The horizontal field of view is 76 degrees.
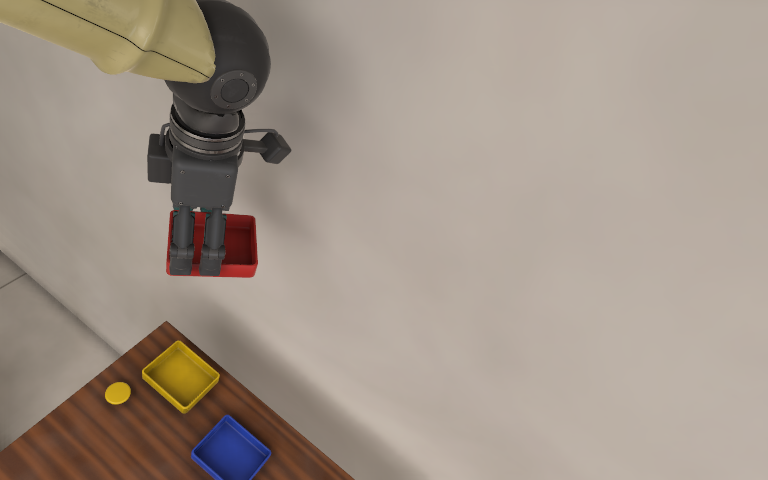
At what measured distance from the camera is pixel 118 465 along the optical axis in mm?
729

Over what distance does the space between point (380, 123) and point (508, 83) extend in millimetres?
156

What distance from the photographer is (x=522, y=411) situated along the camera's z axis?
69.7cm

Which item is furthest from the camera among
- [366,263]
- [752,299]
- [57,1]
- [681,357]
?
[366,263]

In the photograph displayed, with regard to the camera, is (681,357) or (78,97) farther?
(78,97)

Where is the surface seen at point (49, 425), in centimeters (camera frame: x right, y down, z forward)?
(-49.6, 27.5, 72.9)

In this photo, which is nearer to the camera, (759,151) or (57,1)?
(57,1)

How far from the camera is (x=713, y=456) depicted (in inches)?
22.21

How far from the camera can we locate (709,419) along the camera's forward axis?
0.539m

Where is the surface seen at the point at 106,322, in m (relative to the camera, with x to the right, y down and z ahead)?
(-0.835, 0.248, 1.480)

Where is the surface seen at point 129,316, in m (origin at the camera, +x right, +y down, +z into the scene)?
(-0.695, 0.209, 1.344)

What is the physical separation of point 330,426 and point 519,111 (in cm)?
82.5

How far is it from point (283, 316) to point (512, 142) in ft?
1.884

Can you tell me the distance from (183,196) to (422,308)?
1.186 feet

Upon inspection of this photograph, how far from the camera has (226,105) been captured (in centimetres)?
38.5

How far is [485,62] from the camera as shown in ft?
1.492

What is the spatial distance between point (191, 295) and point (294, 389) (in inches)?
11.83

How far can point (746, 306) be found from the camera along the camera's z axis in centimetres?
45.1

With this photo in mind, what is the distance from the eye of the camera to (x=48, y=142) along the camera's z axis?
1022 millimetres

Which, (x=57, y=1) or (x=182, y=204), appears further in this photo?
(x=182, y=204)

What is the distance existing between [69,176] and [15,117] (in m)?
0.160

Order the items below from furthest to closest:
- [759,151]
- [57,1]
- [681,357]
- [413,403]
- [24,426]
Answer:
[24,426], [413,403], [681,357], [759,151], [57,1]

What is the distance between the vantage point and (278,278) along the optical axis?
33.18 inches
